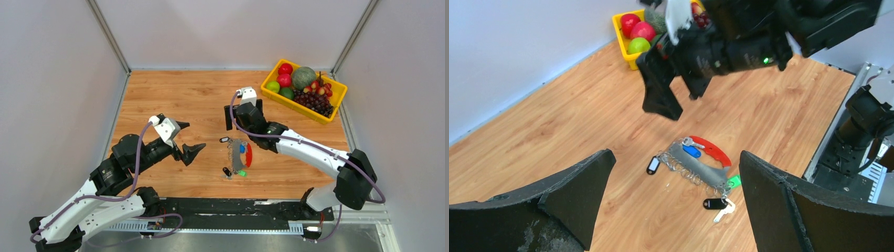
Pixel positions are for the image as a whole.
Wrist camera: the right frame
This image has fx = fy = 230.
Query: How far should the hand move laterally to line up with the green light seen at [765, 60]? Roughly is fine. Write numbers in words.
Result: Right by ten centimetres
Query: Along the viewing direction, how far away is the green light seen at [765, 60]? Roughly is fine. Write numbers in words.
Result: Twenty-four centimetres
